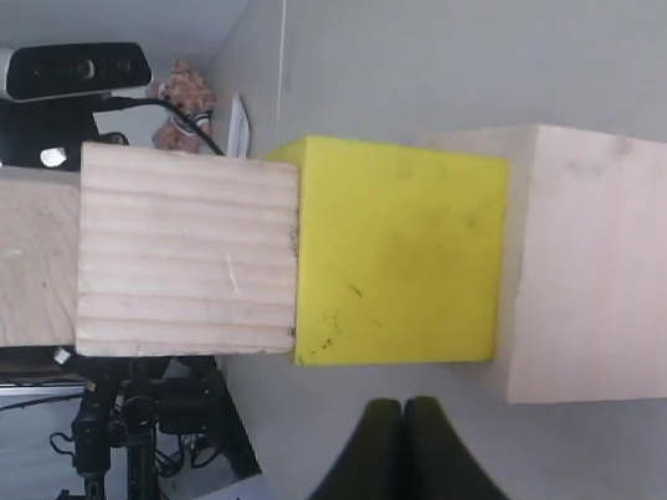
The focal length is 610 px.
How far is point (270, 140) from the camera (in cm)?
86.4
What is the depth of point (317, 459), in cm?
61.1
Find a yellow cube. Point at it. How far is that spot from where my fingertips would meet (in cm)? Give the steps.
Where the fingertips would meet: pixel (403, 443), depth ≈ 12.0 cm
Yellow cube: pixel (401, 223), depth ≈ 16.6 cm
Forward = object depth - fingertip depth = 16.6 - 12.0 = 4.6 cm
Right of the fingertips ≈ 0.0 cm
Down from the fingertips ≈ -4.7 cm
Straight-line distance = √(forward² + right² + down²) = √(4.6² + 0.0² + (-4.7)²) = 6.6 cm
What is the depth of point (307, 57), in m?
0.705
